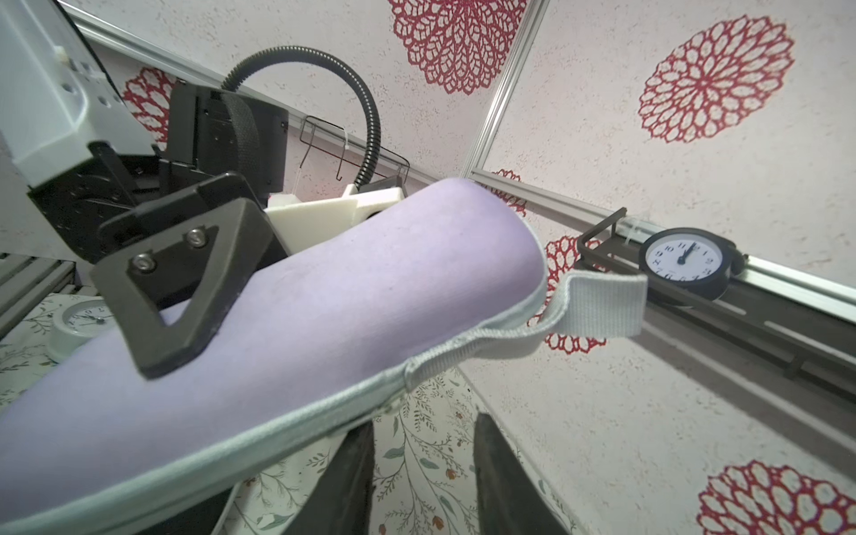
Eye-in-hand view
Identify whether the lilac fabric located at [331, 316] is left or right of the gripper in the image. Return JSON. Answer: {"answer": "left"}
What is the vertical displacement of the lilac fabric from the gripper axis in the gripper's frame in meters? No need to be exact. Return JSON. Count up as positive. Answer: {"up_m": 0.04}
